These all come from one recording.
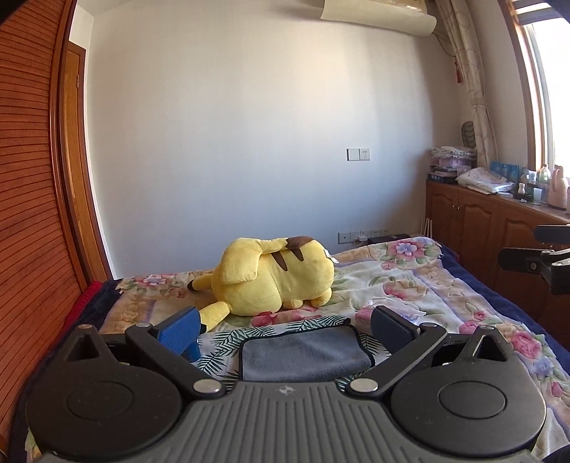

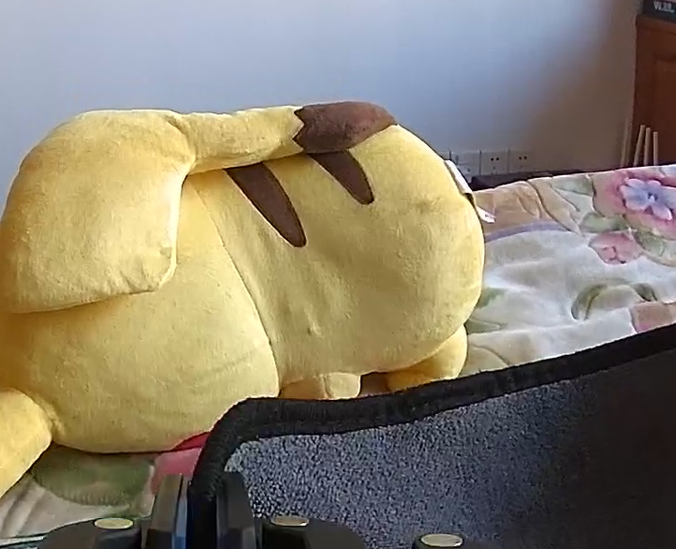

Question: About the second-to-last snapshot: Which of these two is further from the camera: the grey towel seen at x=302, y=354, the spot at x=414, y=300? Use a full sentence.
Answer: Comparing how far the grey towel seen at x=302, y=354 and the spot at x=414, y=300 are from the camera, the farther is the spot at x=414, y=300.

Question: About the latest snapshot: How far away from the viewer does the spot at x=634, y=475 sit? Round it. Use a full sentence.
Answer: By my estimate, the spot at x=634, y=475 is 20 centimetres from the camera.

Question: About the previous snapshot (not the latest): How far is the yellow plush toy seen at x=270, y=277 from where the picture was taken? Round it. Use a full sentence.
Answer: Looking through the camera, the yellow plush toy seen at x=270, y=277 is about 76 centimetres away.

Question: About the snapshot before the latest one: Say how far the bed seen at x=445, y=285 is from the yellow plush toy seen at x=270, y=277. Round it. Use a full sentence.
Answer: The 3D distance between the bed seen at x=445, y=285 and the yellow plush toy seen at x=270, y=277 comes to 61 centimetres.

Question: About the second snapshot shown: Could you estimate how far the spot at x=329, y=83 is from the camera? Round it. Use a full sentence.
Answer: The camera sees the spot at x=329, y=83 at a depth of 144 centimetres.

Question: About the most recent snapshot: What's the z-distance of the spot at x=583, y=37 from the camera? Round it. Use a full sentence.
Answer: Seen from the camera, the spot at x=583, y=37 lies at a depth of 158 centimetres.

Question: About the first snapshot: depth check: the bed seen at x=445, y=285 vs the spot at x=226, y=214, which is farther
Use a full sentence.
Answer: Between the bed seen at x=445, y=285 and the spot at x=226, y=214, the greater distance from the camera belongs to the spot at x=226, y=214.

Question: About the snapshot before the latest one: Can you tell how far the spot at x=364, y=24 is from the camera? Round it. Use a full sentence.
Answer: Seen from the camera, the spot at x=364, y=24 lies at a depth of 133 centimetres.

